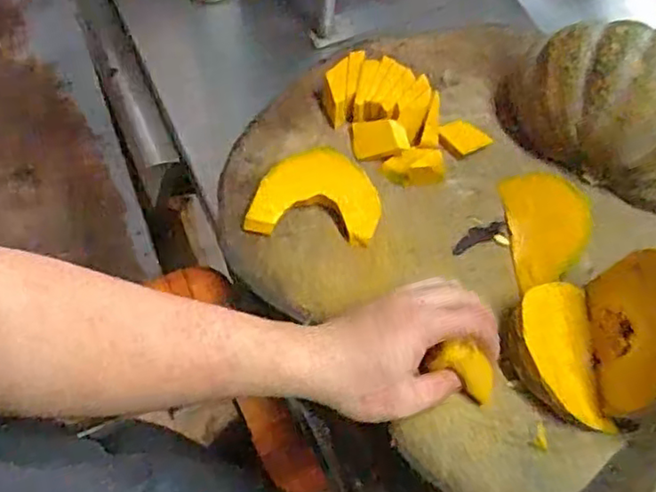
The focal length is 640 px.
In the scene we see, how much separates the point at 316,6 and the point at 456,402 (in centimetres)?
68.9

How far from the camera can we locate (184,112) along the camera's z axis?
1.04 meters

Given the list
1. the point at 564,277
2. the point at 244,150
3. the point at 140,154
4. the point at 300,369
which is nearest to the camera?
the point at 300,369

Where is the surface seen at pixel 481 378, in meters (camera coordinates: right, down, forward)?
(0.107, 0.093, 0.445)

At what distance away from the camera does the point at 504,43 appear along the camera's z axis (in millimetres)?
667

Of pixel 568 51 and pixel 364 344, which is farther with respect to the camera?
pixel 568 51

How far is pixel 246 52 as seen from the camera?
0.99 metres

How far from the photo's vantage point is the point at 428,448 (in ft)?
1.43

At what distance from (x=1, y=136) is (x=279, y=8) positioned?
122.2 centimetres

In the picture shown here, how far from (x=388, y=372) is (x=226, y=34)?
2.463 ft

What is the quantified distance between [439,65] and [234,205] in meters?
0.26

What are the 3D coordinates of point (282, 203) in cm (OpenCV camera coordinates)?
(-3.7, -3.4, 51.4)

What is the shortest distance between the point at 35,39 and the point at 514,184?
1824mm

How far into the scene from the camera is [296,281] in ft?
1.67

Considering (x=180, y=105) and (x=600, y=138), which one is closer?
(x=600, y=138)

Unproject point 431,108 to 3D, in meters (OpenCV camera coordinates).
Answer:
(0.091, -0.121, 0.560)

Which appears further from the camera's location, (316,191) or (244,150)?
(244,150)

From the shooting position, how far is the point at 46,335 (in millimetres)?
330

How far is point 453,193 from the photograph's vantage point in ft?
1.81

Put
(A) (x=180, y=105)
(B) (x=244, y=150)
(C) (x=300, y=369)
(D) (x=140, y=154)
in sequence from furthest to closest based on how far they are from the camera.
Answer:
(A) (x=180, y=105) > (D) (x=140, y=154) > (B) (x=244, y=150) > (C) (x=300, y=369)

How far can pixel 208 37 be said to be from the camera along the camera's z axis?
1.01m

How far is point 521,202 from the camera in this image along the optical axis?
0.53 m
